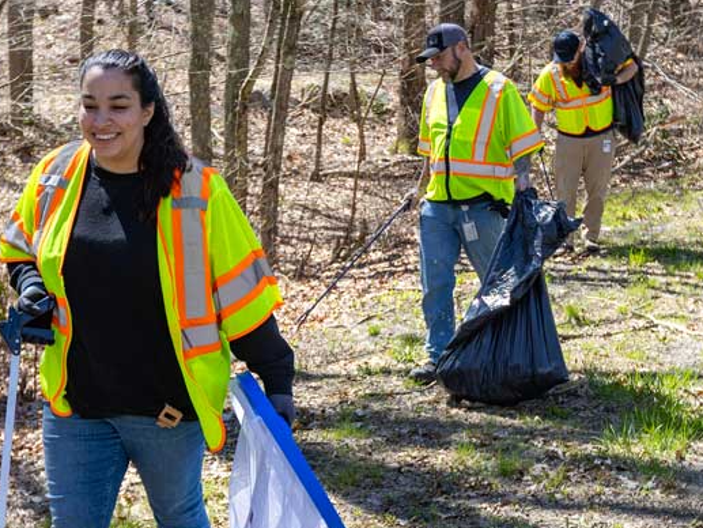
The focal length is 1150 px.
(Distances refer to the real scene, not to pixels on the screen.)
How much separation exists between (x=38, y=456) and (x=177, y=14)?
531 inches

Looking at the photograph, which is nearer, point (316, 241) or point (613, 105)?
point (613, 105)

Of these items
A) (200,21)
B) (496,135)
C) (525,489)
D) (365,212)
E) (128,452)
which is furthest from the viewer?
(365,212)

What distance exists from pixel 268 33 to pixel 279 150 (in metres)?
1.06

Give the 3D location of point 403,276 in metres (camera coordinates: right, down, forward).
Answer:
(0.46, 0.12, 10.27)

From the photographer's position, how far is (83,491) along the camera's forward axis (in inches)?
129

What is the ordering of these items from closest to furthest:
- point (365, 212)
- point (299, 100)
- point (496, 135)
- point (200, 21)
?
1. point (496, 135)
2. point (200, 21)
3. point (365, 212)
4. point (299, 100)

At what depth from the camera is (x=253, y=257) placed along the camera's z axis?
3354 mm

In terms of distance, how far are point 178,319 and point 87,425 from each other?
0.42 metres

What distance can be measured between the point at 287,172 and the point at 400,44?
7.24ft

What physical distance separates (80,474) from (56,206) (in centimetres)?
77

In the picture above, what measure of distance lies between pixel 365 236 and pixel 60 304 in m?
8.65

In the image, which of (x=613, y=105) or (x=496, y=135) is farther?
(x=613, y=105)

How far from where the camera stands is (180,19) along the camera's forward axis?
18625mm

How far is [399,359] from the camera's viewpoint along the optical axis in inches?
286

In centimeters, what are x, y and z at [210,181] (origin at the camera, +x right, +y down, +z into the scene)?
(-40, -23, 326)

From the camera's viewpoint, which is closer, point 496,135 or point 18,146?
point 496,135

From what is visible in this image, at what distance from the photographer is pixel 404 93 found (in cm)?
1566

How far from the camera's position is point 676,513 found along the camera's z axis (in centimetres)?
481

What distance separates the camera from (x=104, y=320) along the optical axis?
318cm

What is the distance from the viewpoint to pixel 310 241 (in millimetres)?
11847

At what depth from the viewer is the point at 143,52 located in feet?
42.1

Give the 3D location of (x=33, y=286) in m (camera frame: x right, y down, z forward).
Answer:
(-0.91, 0.06, 3.25)
